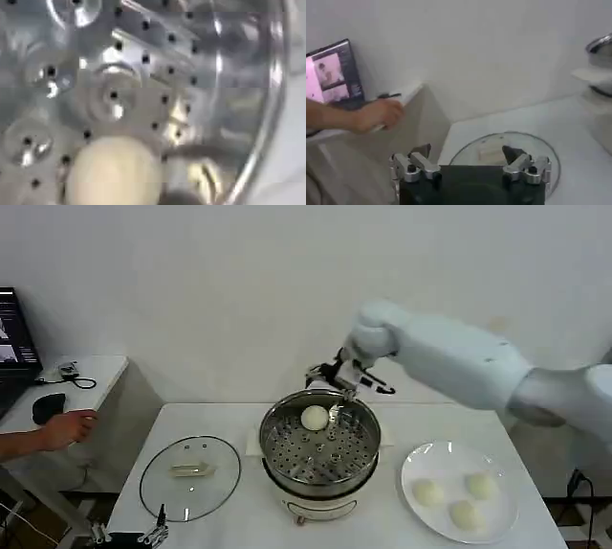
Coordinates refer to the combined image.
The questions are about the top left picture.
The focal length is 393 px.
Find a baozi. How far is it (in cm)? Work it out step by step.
Position in the image: (115, 186)
Endpoints: (66, 187), (161, 187)
Apparent size = 161 - 66 = 95 px
Physical size ≈ 6.9 cm
Depth = focal length · physical size / apparent size = 393 · 6.9 / 95 = 28.5 cm
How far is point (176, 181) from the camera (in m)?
0.309
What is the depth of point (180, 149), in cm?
32.2
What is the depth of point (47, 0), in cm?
25.4
